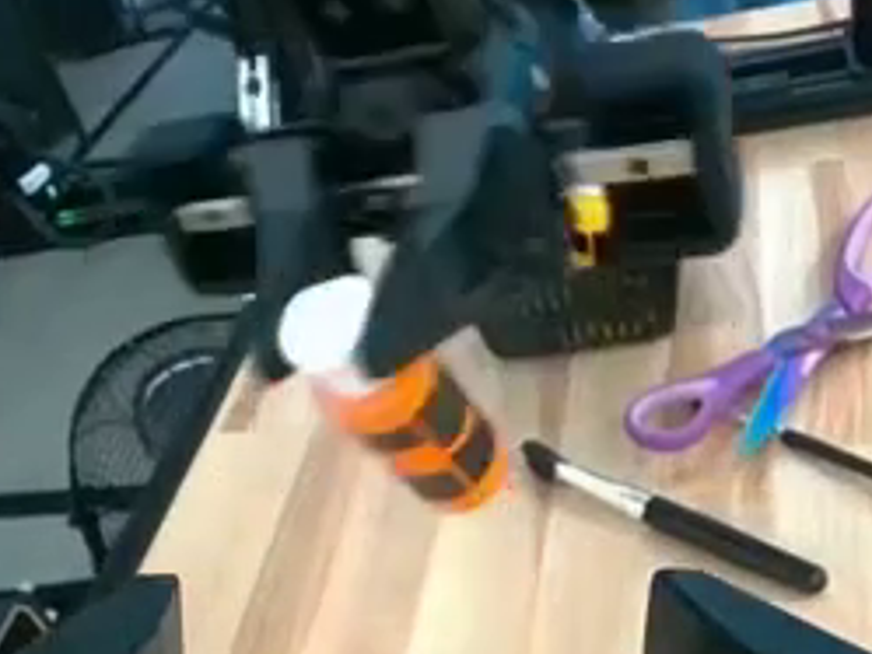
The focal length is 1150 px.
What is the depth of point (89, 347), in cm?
246.5
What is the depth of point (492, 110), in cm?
30.3
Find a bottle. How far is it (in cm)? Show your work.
Location: (414, 414)
Edge pixels: (352, 432), (437, 359)
Size in the image = sqrt((437 - 352)^2 + (432 - 359)^2) = 112 px
True size: about 3.1 cm
Depth = focal length * true size / size in the image = 1150 * 3.1 / 112 = 31.8 cm
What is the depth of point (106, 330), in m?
2.50
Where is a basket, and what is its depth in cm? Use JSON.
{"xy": [593, 309], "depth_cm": 52.5}
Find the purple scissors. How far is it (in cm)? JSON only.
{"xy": [677, 410], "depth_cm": 49.1}
